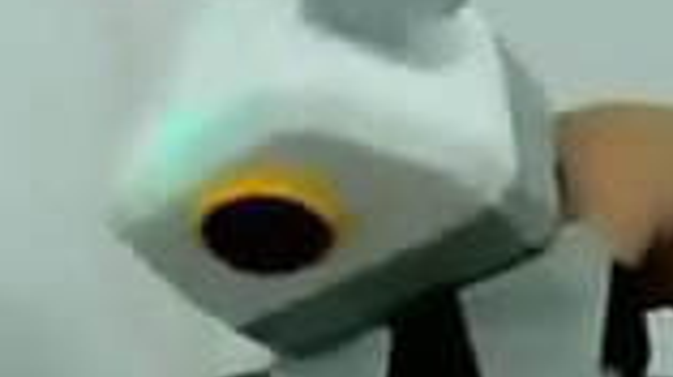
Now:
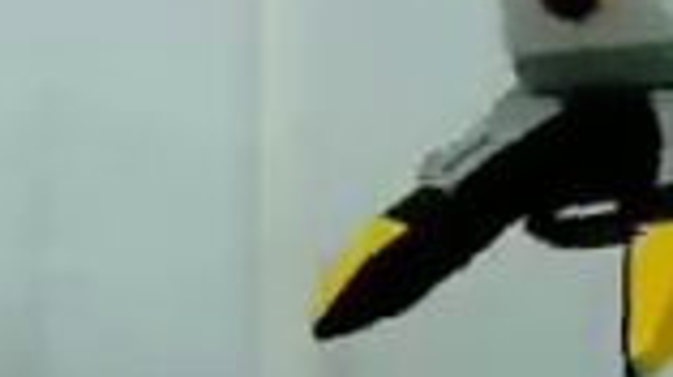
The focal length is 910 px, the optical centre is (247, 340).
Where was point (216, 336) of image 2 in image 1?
[140, 271]
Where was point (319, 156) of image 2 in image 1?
hidden
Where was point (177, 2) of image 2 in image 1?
out of view
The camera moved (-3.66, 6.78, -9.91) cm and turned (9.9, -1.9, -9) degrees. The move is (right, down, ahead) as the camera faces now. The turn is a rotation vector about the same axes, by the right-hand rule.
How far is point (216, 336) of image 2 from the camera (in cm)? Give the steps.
In image 1: (140, 271)
Lens distortion: small
With the camera's turn undone = (140, 271) rotated by (-9.9, 1.9, 9) degrees = (170, 414)
Disparity in y = 414 − 336 = 78 px
Pixels from centre = 414 − 340 = 74 px
Depth = (focal length × move down − pixels from centre × move ahead) ÷ disparity = (910 × 6.78 − 74 × (-9.91)) ÷ 78 = (6169.8 − (-733.34)) ÷ 78 = 6903.14 ÷ 78 = 88.5 cm
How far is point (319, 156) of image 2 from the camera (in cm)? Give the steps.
In image 1: hidden, so can't triangulate
Estimated depth ≈ 96.2 cm
